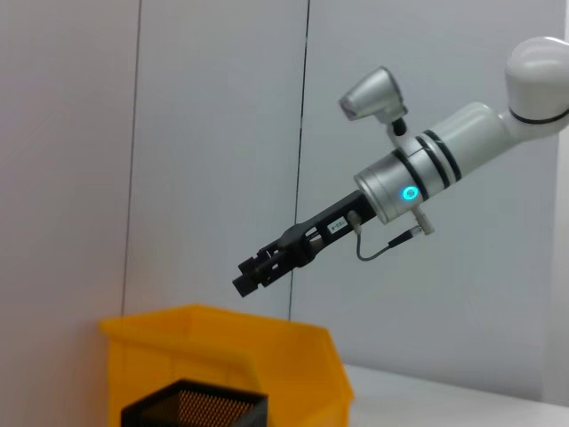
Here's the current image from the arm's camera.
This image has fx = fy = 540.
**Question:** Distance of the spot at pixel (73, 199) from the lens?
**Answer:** 52.1 cm

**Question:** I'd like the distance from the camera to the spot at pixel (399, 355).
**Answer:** 84.6 cm

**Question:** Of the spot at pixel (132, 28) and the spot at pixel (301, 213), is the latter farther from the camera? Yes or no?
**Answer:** yes

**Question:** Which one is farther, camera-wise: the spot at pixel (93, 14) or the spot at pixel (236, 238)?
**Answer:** the spot at pixel (236, 238)

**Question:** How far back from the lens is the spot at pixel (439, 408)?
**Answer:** 69.0 cm

